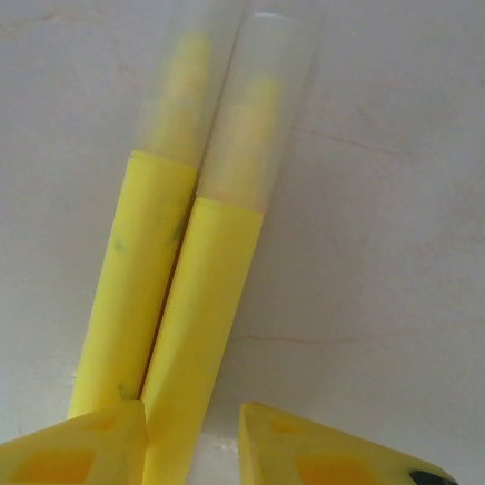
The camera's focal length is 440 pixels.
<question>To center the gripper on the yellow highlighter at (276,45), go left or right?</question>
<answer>right</answer>
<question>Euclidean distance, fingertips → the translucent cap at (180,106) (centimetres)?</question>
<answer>6.8 centimetres</answer>
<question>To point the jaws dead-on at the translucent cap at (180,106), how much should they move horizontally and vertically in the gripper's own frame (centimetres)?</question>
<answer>left 0.3 centimetres / up 6.1 centimetres</answer>
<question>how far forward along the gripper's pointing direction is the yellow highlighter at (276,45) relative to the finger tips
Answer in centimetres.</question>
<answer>3.3 centimetres</answer>
